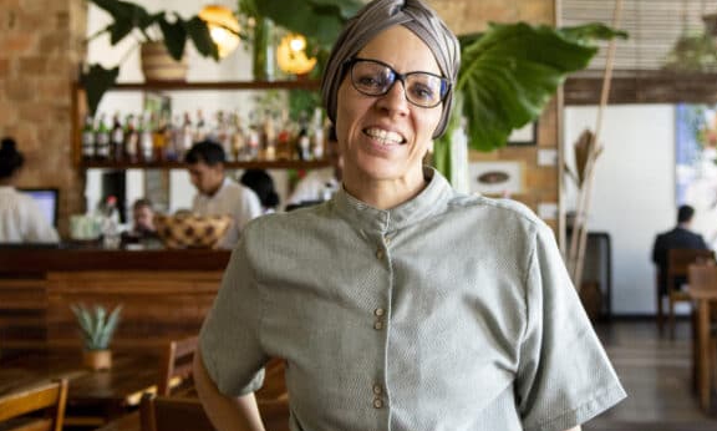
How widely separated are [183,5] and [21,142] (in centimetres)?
425

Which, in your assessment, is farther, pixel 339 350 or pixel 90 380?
pixel 90 380

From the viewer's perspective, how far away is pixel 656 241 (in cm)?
1423

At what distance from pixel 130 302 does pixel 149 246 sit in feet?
2.61

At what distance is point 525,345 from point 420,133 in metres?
0.28

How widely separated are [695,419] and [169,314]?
11.9 ft

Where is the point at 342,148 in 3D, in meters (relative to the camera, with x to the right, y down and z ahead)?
(-0.02, -0.08, 1.67)

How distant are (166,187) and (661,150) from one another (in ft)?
20.8

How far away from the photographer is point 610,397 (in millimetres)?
1588

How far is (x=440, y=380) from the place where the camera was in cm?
155

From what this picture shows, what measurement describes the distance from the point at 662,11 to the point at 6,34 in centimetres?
514

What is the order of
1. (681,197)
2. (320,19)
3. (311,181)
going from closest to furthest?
(320,19) < (311,181) < (681,197)

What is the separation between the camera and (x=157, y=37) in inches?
386

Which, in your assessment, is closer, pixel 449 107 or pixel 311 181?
pixel 449 107

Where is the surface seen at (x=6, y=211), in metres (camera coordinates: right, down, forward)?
(-1.88, -0.02, 7.37)

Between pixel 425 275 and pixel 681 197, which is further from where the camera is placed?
pixel 681 197

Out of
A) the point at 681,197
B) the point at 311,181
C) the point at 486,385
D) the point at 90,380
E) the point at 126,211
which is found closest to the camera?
the point at 486,385

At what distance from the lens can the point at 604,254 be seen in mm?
15349

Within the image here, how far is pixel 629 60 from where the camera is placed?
1098 centimetres

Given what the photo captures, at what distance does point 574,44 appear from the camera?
583 centimetres

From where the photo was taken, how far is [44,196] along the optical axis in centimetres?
931

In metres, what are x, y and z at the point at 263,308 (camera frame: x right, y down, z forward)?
(-0.12, 0.11, 1.67)

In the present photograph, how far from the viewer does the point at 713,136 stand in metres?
15.4
